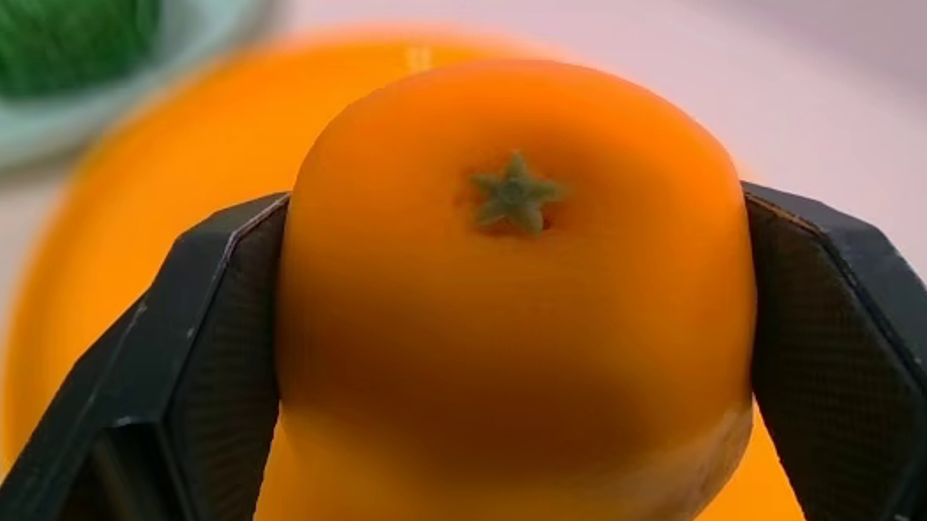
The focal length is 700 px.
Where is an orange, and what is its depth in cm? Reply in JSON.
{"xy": [518, 297], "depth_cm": 7.4}
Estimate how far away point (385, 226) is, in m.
0.079
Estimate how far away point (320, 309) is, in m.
0.079
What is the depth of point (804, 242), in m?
0.075
